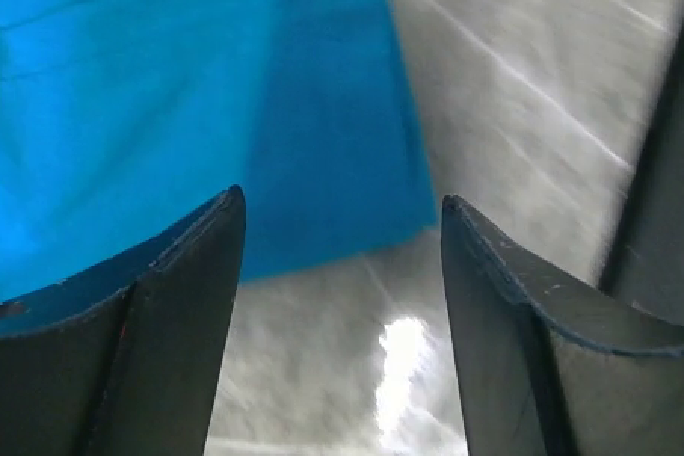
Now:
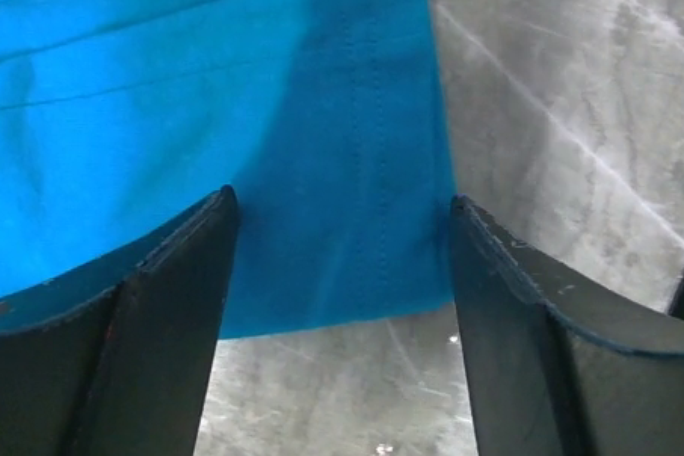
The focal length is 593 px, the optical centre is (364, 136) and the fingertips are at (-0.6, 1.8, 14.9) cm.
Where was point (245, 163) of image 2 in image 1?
[221, 118]
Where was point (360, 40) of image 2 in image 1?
out of view
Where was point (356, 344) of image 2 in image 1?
[336, 283]
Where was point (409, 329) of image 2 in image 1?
[385, 262]
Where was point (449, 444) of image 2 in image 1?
[429, 368]
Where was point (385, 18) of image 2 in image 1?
out of view
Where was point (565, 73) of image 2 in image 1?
[502, 16]
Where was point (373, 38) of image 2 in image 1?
out of view
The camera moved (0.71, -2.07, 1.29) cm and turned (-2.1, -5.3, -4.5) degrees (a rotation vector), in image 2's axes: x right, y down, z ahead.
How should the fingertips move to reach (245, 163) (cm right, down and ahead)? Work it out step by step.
Same point in image 1: (221, 118)
Lens distortion: small
Without the rotation = (221, 118) rotated by (2.1, 5.3, 4.5) degrees = (280, 88)
Disparity in y = 88 - 163 = -75 px
Pixels from centre = 88 - 136 = -48 px
Depth = (focal length × move down - pixels from centre × move ahead) / disparity = (593 × (-2.07) - (-48) × 1.29) / (-75) = (-1227.51 - (-61.92)) / (-75) = -1165.59 / (-75) = 15.5 cm
Right of the camera = (x - centre x) × depth / focal length = (245 - 364) × 15.5 / 593 = -3.1 cm
Down from the camera = (y - centre y) × depth / focal length = (163 - 136) × 15.5 / 593 = 0.7 cm
From the fingertips = (right, down, depth) - fingertips = (-3.1, 0.7, 15.5) - (-0.6, 1.8, 14.9) = (-2.5, -1.1, 0.6) cm
Between the fingers? maybe
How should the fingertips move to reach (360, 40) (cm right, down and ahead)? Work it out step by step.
Same point in image 1: out of view, so can't triangulate
Depth by eye ≈ 14.7 cm
Right of the camera = (x - centre x) × depth / focal length = (360 - 364) × 14.7 / 593 = -0.1 cm
Down from the camera = (y - centre y) × depth / focal length = (40 - 136) × 14.7 / 593 = -2.4 cm
From the fingertips = (right, down, depth) - fingertips = (-0.1, -2.4, 14.7) - (-0.6, 1.8, 14.9) = (0.5, -4.2, -0.2) cm
Between the fingers? no
